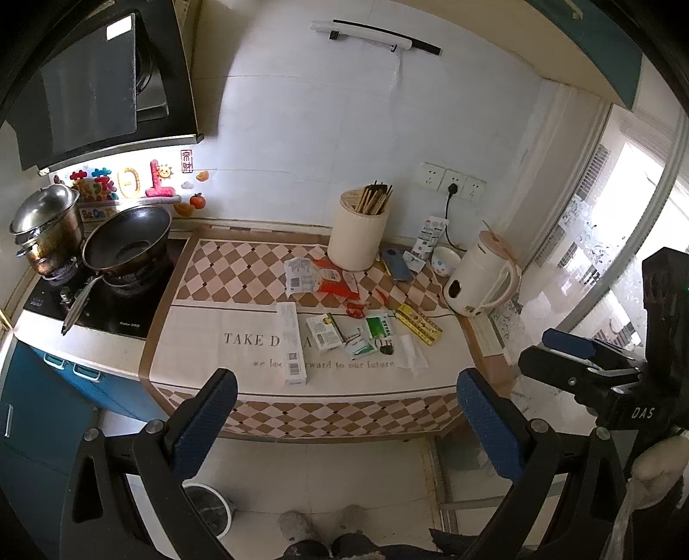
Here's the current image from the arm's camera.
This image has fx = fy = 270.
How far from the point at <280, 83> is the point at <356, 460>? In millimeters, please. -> 1415
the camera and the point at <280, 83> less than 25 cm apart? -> No.
